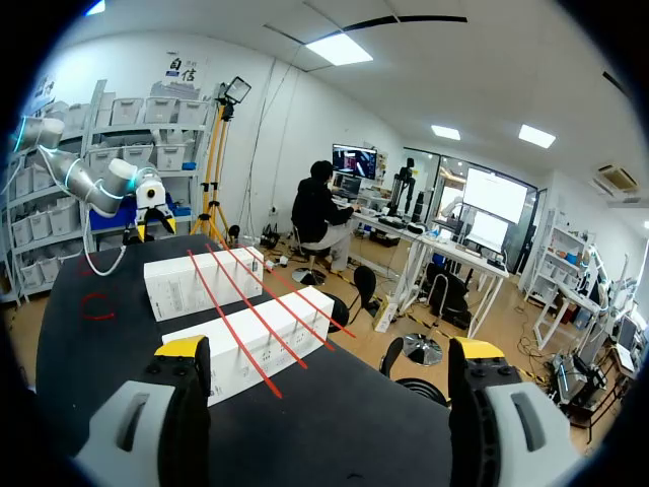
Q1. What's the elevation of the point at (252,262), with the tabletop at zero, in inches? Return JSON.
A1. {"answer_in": 3.8}

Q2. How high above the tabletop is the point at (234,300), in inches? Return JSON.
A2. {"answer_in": 0.0}

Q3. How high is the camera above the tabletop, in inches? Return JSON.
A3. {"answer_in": 12.6}

